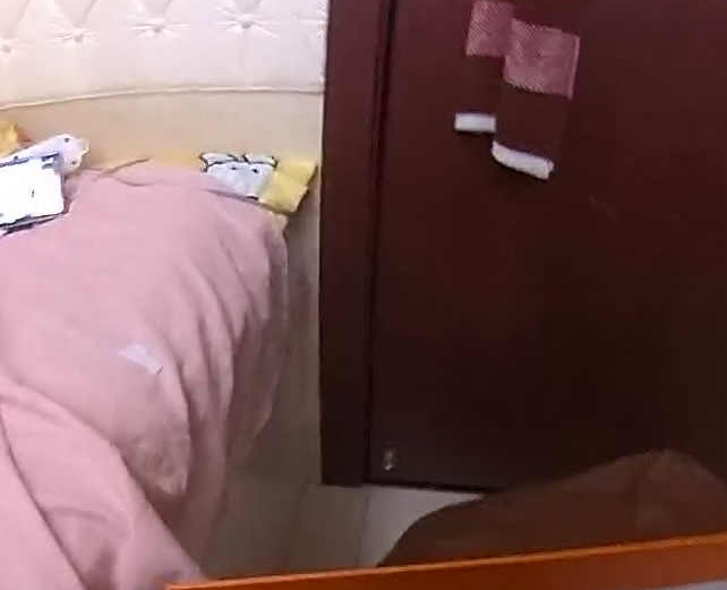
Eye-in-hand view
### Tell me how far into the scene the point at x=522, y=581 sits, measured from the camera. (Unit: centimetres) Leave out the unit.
16.5

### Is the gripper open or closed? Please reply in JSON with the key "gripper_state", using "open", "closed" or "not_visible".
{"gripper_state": "not_visible"}

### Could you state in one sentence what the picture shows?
The picture shows a room with pink fabric in front of a cream tufted surface, beside a dark reddish-brown door or panel on which striped fabric hangs.

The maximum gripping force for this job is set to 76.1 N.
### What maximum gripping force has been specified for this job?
76.1 N

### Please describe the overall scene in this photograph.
The photograph shows part of an indoor room, with pink fabric draped on the left in front of a cream tufted surface and a yellow item bearing a cartoon-like design. On the right is a dark reddish-brown door or panel with striped fabric hanging against it. A brown shape and an orange edge appear along the bottom.

